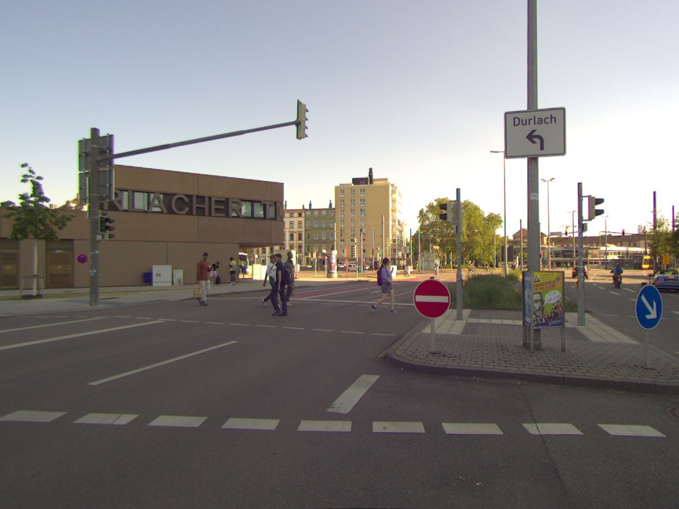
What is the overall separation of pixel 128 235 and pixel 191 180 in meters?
5.39

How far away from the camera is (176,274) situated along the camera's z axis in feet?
94.7

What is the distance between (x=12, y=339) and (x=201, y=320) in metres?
3.58

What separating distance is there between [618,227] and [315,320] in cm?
5754

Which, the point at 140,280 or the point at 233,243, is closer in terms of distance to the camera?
the point at 140,280

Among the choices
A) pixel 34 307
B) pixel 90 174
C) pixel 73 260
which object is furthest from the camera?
pixel 73 260

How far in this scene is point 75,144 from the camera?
1652 centimetres

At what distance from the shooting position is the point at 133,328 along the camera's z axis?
9.32 m

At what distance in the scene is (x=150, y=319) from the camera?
34.9 feet

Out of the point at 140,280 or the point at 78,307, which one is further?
the point at 140,280

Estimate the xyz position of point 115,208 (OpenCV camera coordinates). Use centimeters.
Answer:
(-1427, -281, 2771)

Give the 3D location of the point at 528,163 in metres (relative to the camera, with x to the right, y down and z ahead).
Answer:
(3.14, -1.44, 6.77)

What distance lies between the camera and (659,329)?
924 centimetres

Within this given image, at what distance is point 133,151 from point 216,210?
16.0m

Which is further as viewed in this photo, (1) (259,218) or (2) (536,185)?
(1) (259,218)

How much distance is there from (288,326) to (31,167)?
1718cm

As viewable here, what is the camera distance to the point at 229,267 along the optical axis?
28.4m

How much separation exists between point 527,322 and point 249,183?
27930 mm

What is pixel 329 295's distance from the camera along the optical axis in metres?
18.3

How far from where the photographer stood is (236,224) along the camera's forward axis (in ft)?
103

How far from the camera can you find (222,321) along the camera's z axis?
10.4m

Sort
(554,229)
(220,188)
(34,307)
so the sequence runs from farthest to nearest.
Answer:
(554,229) → (220,188) → (34,307)

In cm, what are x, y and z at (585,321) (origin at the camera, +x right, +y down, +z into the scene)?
(638, 167, 1042)
